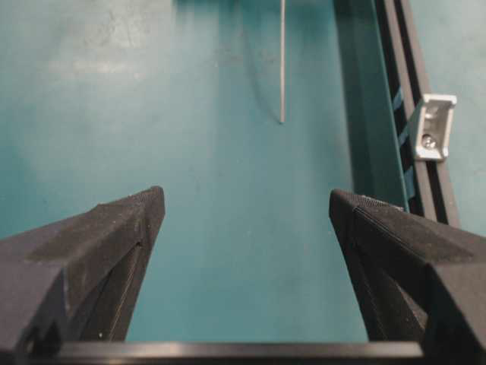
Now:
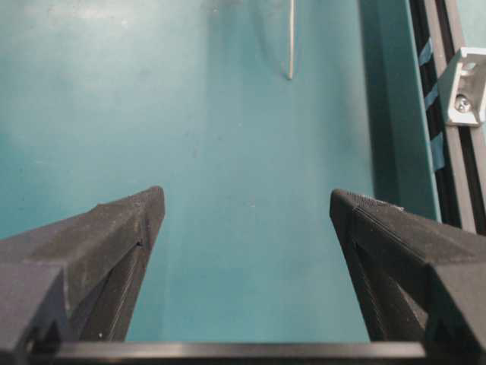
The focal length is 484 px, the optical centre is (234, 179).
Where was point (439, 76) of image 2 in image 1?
[408, 119]
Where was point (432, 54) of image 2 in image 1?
[402, 101]
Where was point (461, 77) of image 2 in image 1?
[426, 119]
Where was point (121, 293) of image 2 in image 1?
on the gripper
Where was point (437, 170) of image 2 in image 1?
[409, 199]
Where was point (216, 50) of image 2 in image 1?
[217, 99]
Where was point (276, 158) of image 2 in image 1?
[269, 191]
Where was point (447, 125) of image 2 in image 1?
[416, 160]
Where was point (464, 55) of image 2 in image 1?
[426, 101]
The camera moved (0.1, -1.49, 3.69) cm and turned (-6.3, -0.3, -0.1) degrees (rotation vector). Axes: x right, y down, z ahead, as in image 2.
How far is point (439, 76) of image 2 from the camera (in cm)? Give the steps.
Match in image 1: (408, 119)
Lens distortion: small
With the camera's turn undone = (408, 119) rotated by (6.3, 0.3, 0.1) degrees = (415, 64)
Disparity in x = 415 - 439 = -24 px
Pixels from centre = 415 - 234 = 181 px
Depth = (focal length * move right - pixels from centre * move ahead) / disparity = (484 * 0.1 - 181 * 3.69) / (-24) = (48.4 - 667.89) / (-24) = -619.49 / (-24) = 25.8 cm
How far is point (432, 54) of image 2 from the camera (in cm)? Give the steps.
Match in image 1: (402, 101)
Lens distortion: small
With the camera's turn undone = (402, 101) rotated by (6.3, 0.3, 0.1) degrees = (409, 45)
Disparity in x = 409 - 432 = -23 px
Pixels from centre = 409 - 234 = 175 px
Depth = (focal length * move right - pixels from centre * move ahead) / disparity = (484 * 0.1 - 175 * 3.69) / (-23) = (48.4 - 645.75) / (-23) = -597.35 / (-23) = 26.0 cm
